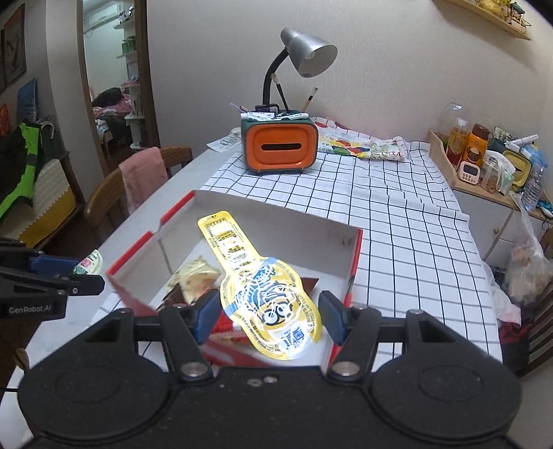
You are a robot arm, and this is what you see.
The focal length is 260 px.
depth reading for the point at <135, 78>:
2359mm
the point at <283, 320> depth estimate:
132mm
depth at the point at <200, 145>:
1172mm
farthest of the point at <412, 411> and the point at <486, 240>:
The point at <486, 240>
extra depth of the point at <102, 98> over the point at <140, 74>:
586mm
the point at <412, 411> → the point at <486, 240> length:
1006mm
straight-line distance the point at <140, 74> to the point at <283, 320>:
2971mm
